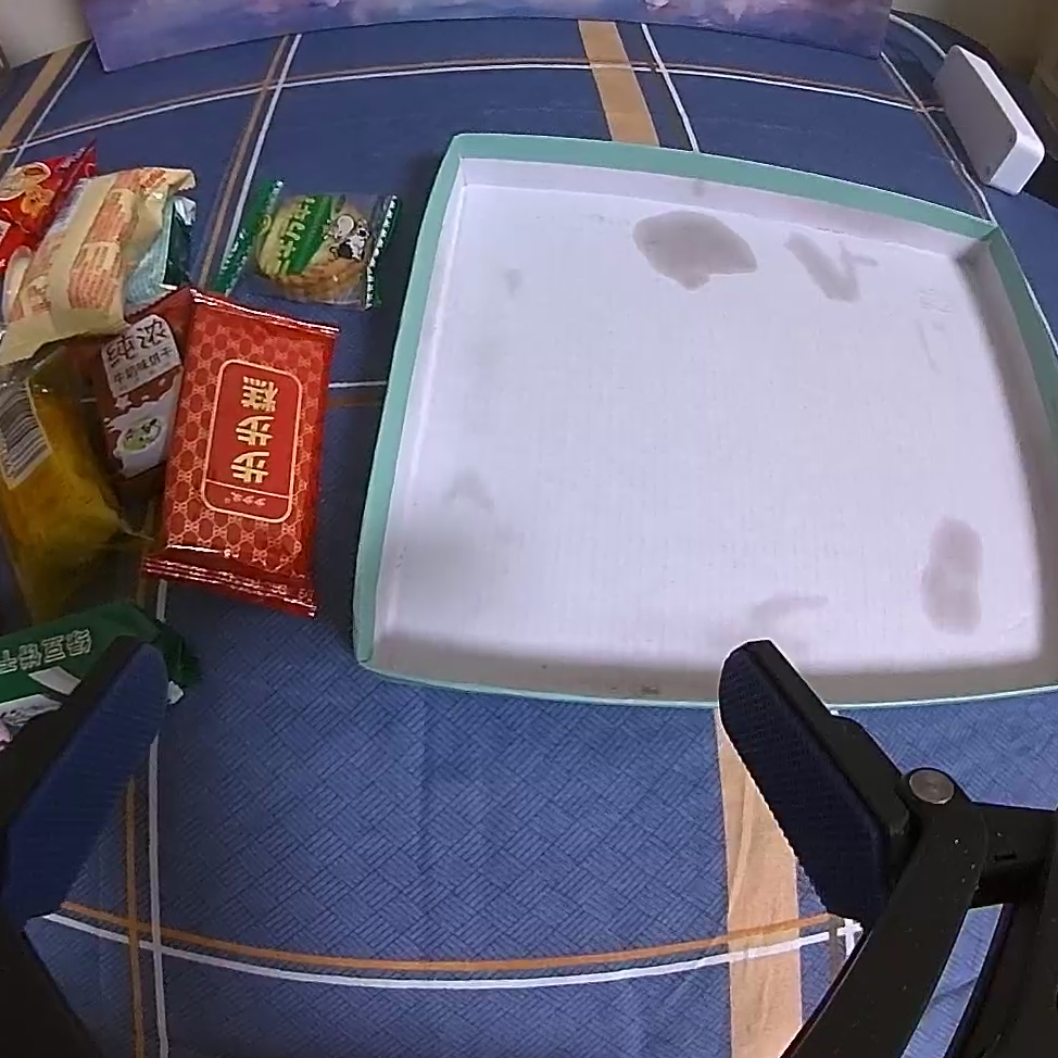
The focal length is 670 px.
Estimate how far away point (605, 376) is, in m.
0.252
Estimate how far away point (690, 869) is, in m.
0.172
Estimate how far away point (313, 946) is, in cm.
17.0
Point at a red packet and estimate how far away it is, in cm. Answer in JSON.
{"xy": [248, 428], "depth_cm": 23.3}
